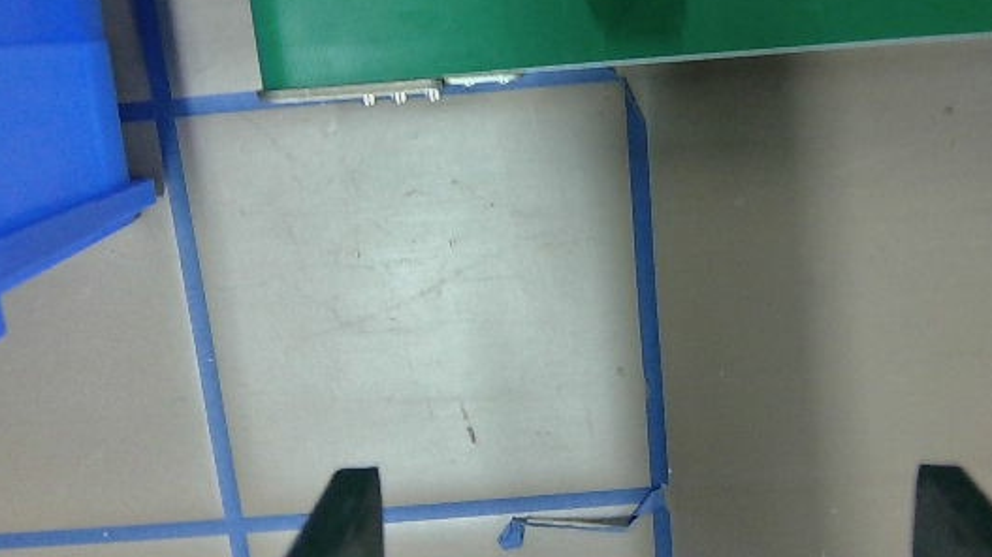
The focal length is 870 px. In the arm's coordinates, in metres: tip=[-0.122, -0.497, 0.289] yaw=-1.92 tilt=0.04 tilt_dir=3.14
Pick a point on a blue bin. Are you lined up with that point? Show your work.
Blue bin: pixel (59, 190)
Spot straight below the gripper: (609, 196)
Gap right in the image ≈ -0.247 m
Gap up in the image ≈ 0.021 m
Image right, in the arm's axes = (cos(yaw), sin(yaw)) = (cos(-1.92), sin(-1.92)) = (-0.342, -0.940)
Image up, in the arm's axes = (-sin(yaw), cos(yaw)) = (0.940, -0.342)
Move = gap right * image right + gap up * image up = -0.247 * (-0.342, -0.940) + 0.021 * (0.940, -0.342) = (0.104, 0.225) m
New position = tip + move = (-0.122, -0.497) + (0.104, 0.225) = (-0.018, -0.272) m
Distance to move = sqrt(0.104^2 + 0.225^2) = 0.248 m
Lined up (within 0.02 m)? 0.248 >= 0.02, so no
